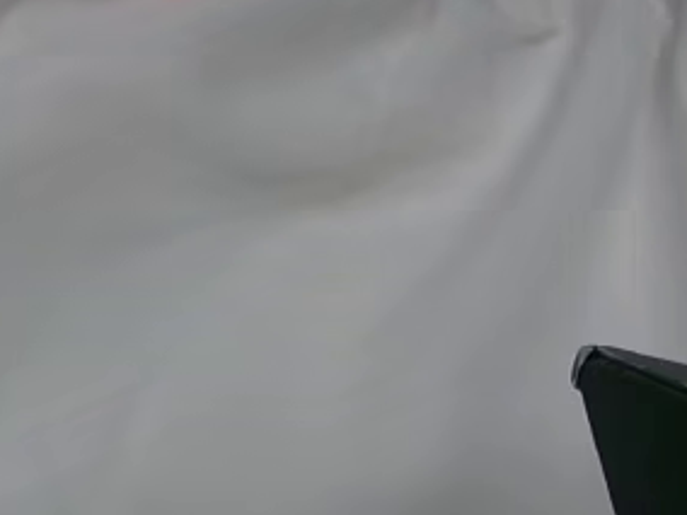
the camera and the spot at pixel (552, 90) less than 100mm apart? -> nope
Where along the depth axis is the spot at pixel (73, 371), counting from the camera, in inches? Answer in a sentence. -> The depth of the spot at pixel (73, 371) is 6.5in.
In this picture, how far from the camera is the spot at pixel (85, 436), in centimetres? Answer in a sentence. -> Along the camera's viewing axis, the spot at pixel (85, 436) is 15.7cm out.
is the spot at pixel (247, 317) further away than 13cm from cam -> yep
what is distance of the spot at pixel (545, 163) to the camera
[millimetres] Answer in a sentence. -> The spot at pixel (545, 163) has a depth from the camera of 214mm.
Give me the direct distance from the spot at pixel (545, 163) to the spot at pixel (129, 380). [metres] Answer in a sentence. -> Going straight from the spot at pixel (545, 163) to the spot at pixel (129, 380) covers 0.102m.
